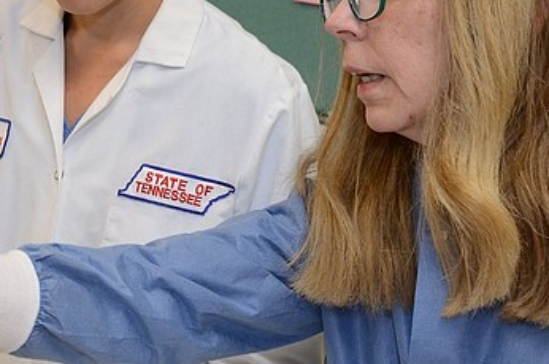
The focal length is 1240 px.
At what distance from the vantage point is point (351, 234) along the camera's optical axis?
47.3 inches

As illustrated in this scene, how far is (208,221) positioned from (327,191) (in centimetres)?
37

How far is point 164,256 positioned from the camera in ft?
4.00

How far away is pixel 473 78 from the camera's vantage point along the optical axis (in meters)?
1.08

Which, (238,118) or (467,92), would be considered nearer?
(467,92)

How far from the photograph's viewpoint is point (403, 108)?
1138 millimetres

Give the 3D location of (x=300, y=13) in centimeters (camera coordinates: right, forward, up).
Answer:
(6, 274, 37)

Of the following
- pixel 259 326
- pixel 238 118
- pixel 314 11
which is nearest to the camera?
pixel 259 326

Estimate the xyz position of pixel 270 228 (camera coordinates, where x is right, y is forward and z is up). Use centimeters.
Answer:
(0, 127, -5)

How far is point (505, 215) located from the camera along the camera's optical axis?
1064 millimetres

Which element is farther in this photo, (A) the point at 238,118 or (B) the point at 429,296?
(A) the point at 238,118

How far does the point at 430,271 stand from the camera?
1.14 meters

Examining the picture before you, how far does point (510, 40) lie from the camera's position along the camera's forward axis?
1.07m

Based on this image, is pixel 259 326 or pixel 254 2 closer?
pixel 259 326

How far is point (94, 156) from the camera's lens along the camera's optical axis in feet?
5.27

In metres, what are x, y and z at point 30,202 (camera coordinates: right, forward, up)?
(-0.32, 1.63, -0.03)

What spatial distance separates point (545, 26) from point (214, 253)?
381 millimetres

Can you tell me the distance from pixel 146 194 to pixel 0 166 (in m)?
0.22

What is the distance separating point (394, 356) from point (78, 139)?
60 cm

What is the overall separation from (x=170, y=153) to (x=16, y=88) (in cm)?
24

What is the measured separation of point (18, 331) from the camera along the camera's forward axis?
113 cm

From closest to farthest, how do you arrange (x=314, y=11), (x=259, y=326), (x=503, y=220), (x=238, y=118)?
(x=503, y=220), (x=259, y=326), (x=238, y=118), (x=314, y=11)

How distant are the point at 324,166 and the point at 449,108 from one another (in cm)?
20
